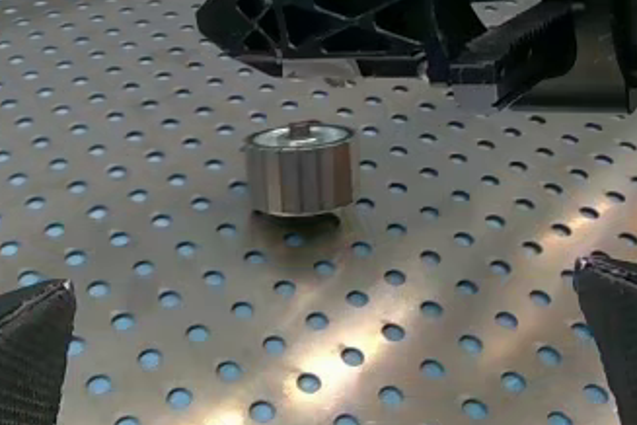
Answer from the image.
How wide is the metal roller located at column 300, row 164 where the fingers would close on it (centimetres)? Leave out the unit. 3.7
